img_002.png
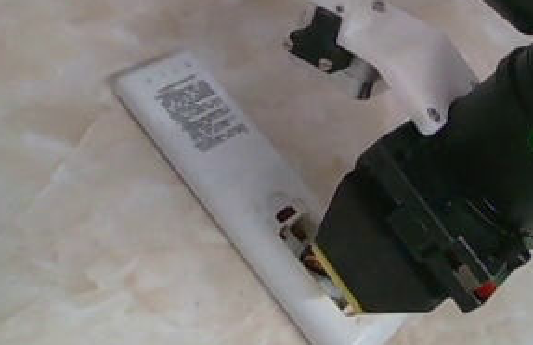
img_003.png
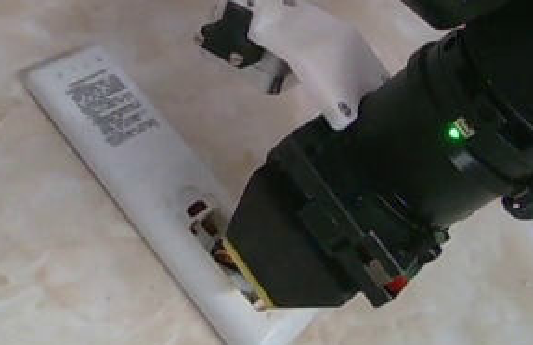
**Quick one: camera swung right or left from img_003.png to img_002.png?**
Left

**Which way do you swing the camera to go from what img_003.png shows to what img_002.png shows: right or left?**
Left

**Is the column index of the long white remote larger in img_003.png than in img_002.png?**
No

